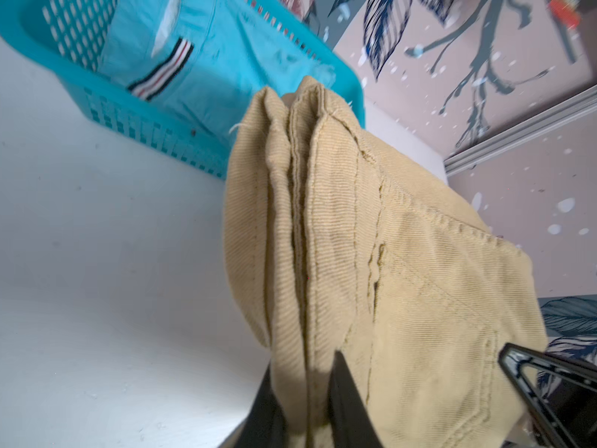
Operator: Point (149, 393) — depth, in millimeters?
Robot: Approximately 239 mm
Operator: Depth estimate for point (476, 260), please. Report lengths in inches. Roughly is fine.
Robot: Approximately 8 in
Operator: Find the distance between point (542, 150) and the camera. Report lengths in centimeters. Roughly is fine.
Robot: Approximately 66 cm
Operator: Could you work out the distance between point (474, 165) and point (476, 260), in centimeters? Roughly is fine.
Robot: Approximately 78 cm
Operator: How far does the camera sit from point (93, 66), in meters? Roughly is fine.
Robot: Approximately 0.26 m
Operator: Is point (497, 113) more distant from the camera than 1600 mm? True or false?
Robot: False
